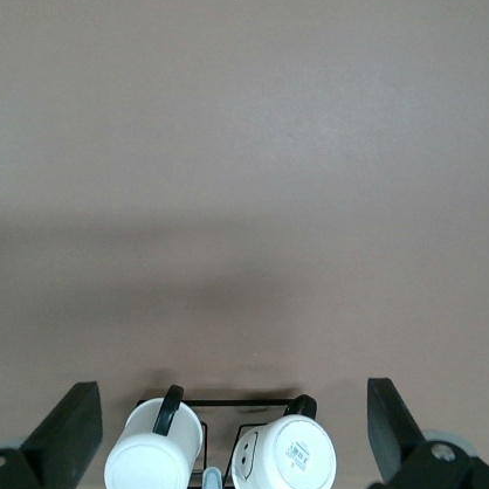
Give me the side offset to the white mug at pixel <153, 454>, measured from the fingertips. [centimeters] Answer: Left by 9.6 centimetres
What advance is still needed to bring the fingertips level with the white mug at pixel <153, 454> in centimeters? Answer: 25.9 centimetres
